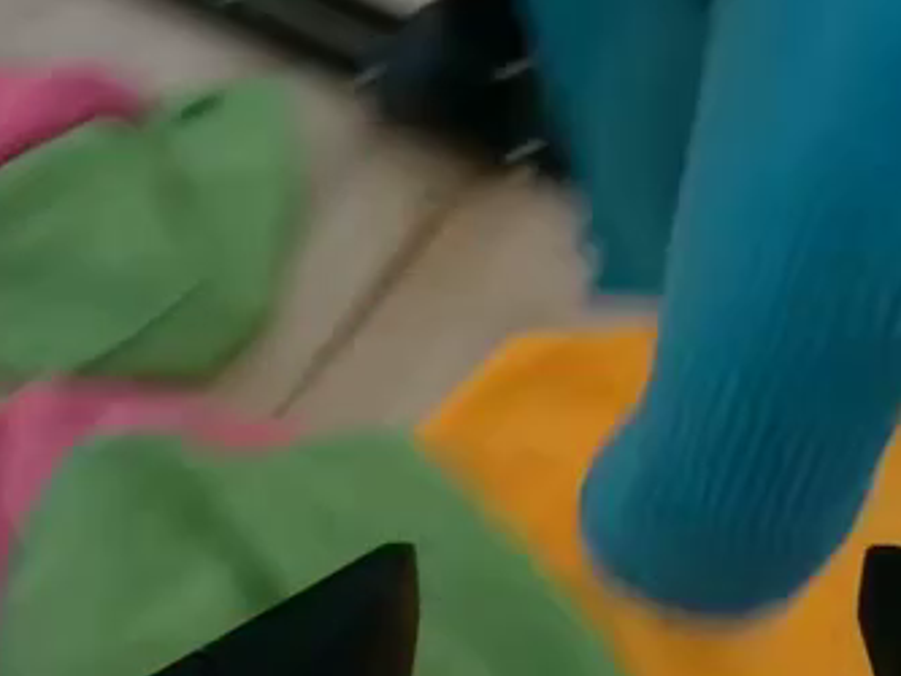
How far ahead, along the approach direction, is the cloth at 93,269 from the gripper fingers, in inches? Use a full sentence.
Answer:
Moving straight along its axis, the tool tip reaches the level of the cloth at 93,269 after 12.7in.
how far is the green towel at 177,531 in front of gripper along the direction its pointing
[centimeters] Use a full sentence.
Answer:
Along the tool axis, the green towel at 177,531 sits beyond the tool tip by 20.5cm.
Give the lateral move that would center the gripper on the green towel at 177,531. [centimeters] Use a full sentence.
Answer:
To be in line with the green towel at 177,531, the fingertips should slide 16.4cm left.
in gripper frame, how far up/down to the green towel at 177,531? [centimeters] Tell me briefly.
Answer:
Go 9.0cm down.
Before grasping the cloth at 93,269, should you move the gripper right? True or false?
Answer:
False
